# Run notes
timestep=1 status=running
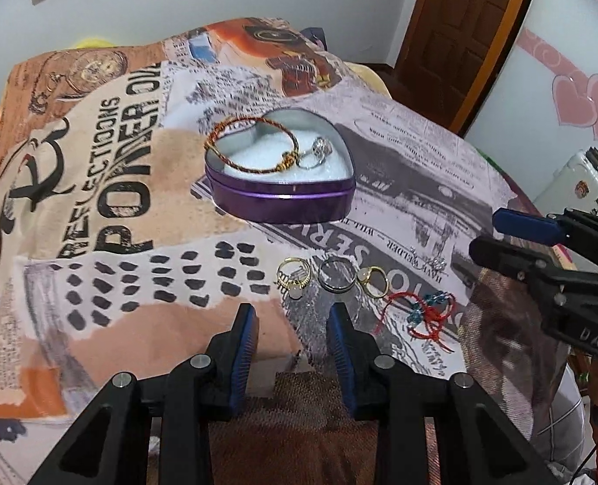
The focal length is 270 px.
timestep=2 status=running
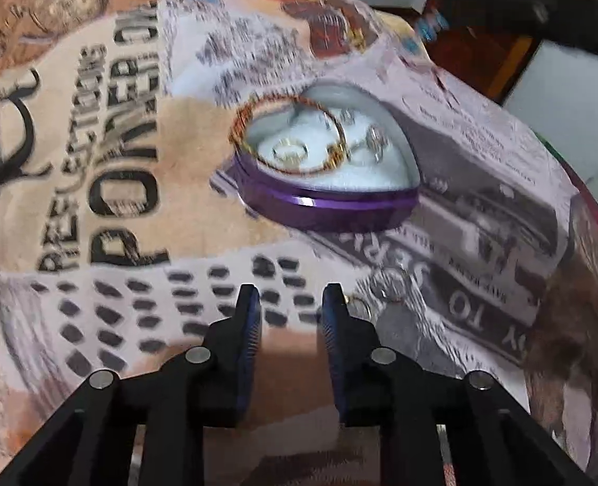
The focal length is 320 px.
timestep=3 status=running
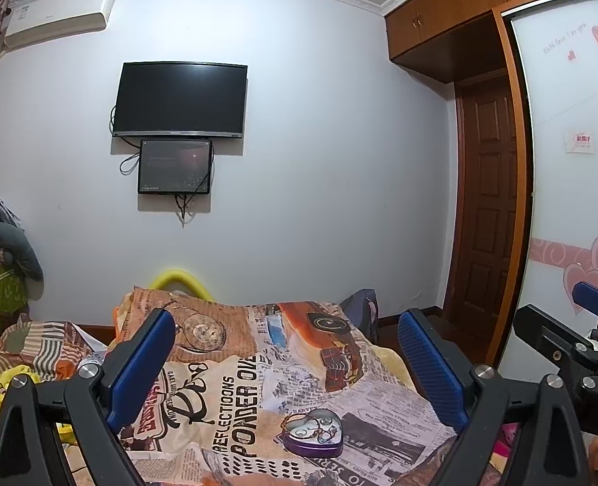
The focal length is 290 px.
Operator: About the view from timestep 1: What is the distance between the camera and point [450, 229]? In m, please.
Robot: About 0.177 metres.
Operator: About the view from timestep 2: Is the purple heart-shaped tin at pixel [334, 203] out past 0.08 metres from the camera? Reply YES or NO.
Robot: YES.
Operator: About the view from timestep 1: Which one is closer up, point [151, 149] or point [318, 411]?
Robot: Point [318, 411].
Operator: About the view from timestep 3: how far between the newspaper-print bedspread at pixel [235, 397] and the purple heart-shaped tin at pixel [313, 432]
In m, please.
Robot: About 0.172 metres.
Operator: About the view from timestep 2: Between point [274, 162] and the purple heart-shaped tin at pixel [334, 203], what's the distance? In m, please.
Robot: About 0.041 metres.
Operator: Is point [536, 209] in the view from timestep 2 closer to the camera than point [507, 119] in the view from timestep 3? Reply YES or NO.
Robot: YES.
